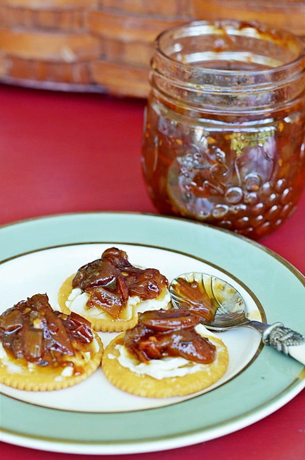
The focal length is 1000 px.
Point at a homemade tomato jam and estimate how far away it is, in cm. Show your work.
Position in the image: (169, 337)
Opposite edges: (125, 332), (215, 346)
Apparent size = sqrt((215 - 125)**2 + (346 - 332)**2) = 91 px
Real size ~ 3.5 cm
Depth = focal length * real size / apparent size = 1000 * 3.5 / 91 = 38.5 cm
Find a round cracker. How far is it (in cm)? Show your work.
Position in the image: (165, 383)
Opposite edges: (104, 374), (224, 373)
Apparent size = sqrt((224 - 104)**2 + (374 - 373)**2) = 120 px
Real size ~ 4.6 cm
Depth = focal length * real size / apparent size = 1000 * 4.6 / 120 = 38.3 cm
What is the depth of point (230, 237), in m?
0.473
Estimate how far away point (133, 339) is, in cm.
39.4
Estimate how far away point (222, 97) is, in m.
0.449
